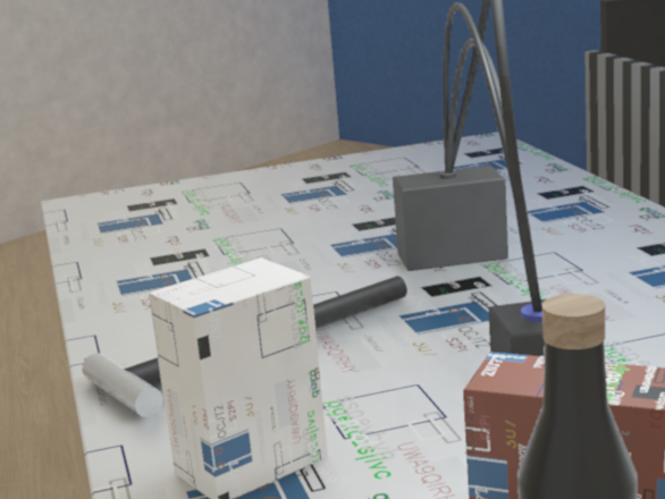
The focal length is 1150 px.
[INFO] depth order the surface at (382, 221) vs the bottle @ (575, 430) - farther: surface at (382, 221)
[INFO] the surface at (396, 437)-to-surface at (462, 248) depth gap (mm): 371
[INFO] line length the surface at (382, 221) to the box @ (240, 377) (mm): 678
